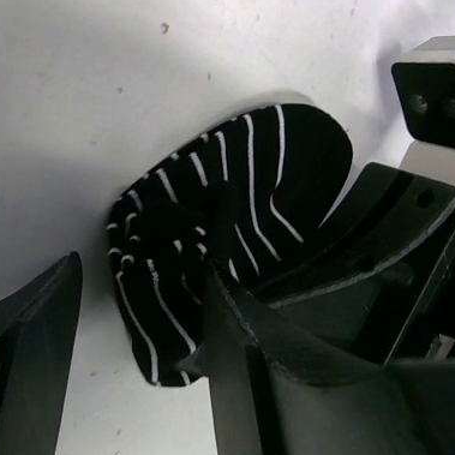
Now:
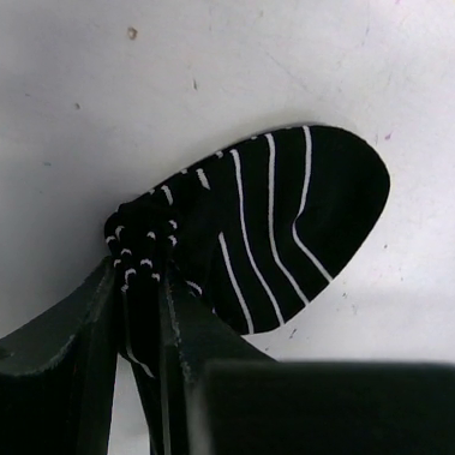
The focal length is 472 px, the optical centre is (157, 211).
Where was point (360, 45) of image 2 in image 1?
[327, 48]
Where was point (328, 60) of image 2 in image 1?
[304, 60]
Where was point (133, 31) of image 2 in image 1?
[166, 26]
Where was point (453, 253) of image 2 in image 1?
hidden
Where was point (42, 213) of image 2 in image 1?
[85, 190]
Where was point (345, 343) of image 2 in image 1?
hidden
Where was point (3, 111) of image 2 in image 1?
[61, 91]
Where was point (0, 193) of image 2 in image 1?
[53, 170]
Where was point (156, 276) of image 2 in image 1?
moved
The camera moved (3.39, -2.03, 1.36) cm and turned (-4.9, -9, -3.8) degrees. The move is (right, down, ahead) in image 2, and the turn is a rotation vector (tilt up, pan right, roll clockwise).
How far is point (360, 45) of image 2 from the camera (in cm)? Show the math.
Same point in image 1: (327, 48)
Lens distortion: small
Corrected for the turn = (327, 48) rotated by (4.9, 9, 3.8) degrees = (438, 2)
Disparity in x = 438 - 360 = 78 px
Pixels from centre = 438 - 157 = 281 px
Depth = (focal length · move right - pixels from centre · move ahead) / disparity = (472 · 3.39 - 281 · 1.36) / 78 = (1600.08 - 382.16) / 78 = 1217.92 / 78 = 15.6 cm
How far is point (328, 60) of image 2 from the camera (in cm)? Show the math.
Same point in image 1: (304, 60)
Lens distortion: small
Corrected for the turn = (304, 60) rotated by (4.9, 9, 3.8) degrees = (409, 16)
Disparity in x = 409 - 328 = 81 px
Pixels from centre = 409 - 157 = 252 px
Depth = (focal length · move right - pixels from centre · move ahead) / disparity = (472 · 3.39 - 252 · 1.36) / 81 = (1600.08 - 342.72) / 81 = 1257.36 / 81 = 15.5 cm
